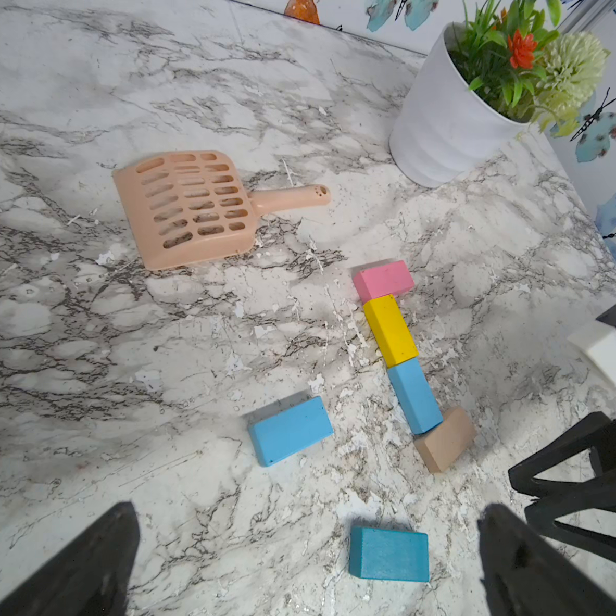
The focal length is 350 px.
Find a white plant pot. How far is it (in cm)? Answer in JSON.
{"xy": [449, 131], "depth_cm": 36.9}
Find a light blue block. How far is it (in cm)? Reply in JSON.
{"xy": [286, 432], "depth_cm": 25.2}
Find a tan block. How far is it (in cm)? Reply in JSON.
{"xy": [449, 439], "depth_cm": 30.7}
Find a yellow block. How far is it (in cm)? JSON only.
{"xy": [386, 322], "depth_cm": 32.0}
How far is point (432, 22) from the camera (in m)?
0.584
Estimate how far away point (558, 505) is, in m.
0.213
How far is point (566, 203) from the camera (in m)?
0.596
